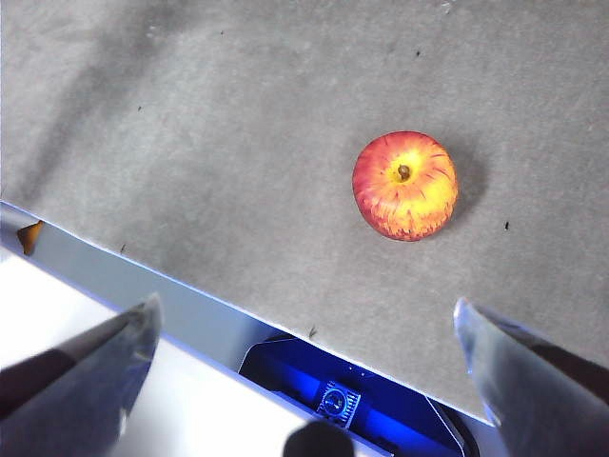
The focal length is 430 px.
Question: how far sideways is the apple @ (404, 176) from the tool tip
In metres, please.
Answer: right by 0.061 metres

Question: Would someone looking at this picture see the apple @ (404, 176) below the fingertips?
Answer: no

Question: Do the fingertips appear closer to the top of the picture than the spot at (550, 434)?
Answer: yes

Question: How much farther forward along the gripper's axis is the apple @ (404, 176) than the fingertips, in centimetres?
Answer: about 15.8 centimetres

